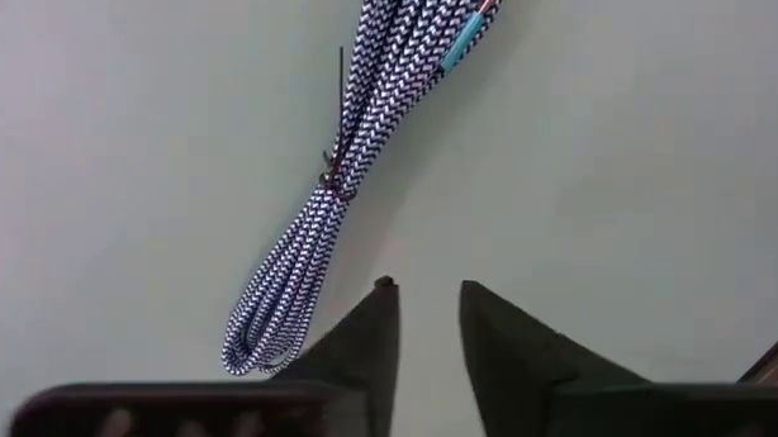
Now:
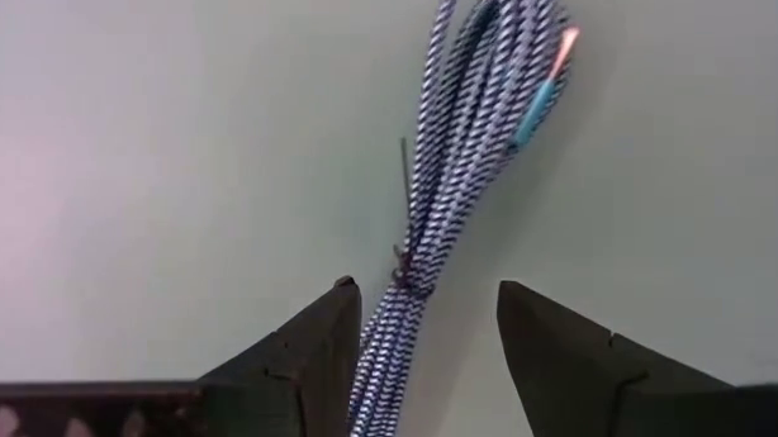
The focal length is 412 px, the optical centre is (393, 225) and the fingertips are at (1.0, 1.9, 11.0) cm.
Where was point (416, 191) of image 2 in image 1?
[349, 102]
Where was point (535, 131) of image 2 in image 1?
[461, 59]
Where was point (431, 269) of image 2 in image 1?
[356, 174]
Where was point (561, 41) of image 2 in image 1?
out of view
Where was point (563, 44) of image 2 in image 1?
out of view
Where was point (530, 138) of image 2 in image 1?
[455, 66]
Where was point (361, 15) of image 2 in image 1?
out of view
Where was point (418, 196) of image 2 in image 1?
[351, 106]
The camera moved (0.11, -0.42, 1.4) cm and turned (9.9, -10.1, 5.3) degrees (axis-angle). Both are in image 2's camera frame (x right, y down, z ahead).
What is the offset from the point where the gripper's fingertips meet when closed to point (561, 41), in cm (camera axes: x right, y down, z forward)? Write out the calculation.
In image 1: out of view, so can't triangulate
Depth ≈ 10.1 cm
Right of the camera = (x − centre x) × depth / focal length = (561 − 393) × 10.1 / 412 = 4.1 cm
Down from the camera = (y − centre y) × depth / focal length = (41 − 225) × 10.1 / 412 = -4.5 cm
From the fingertips = (right, down, depth) − fingertips = (4.1, -4.5, 10.1) − (1.0, 1.9, 11.0) = (3.1, -6.4, -0.9) cm
Between the fingers? no
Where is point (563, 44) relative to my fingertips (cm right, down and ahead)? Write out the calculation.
In image 1: out of view, so can't triangulate
Depth ≈ 10.1 cm
Right of the camera = (x − centre x) × depth / focal length = (563 − 393) × 10.1 / 412 = 4.2 cm
Down from the camera = (y − centre y) × depth / focal length = (44 − 225) × 10.1 / 412 = -4.4 cm
From the fingertips = (right, down, depth) − fingertips = (4.2, -4.4, 10.1) − (1.0, 1.9, 11.0) = (3.2, -6.3, -0.9) cm
Between the fingers? no
